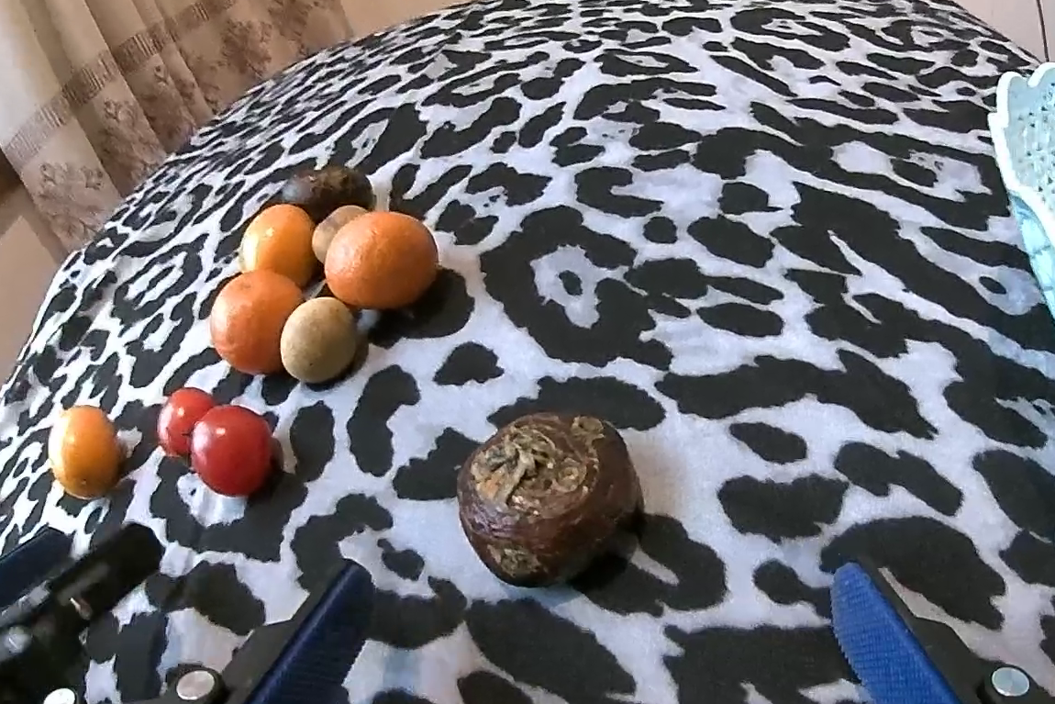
Q: Hey, how wide's the dark brown wrinkled fruit at pixel (549, 498)? Answer in mm. A rough figure will do.
A: roughly 40 mm
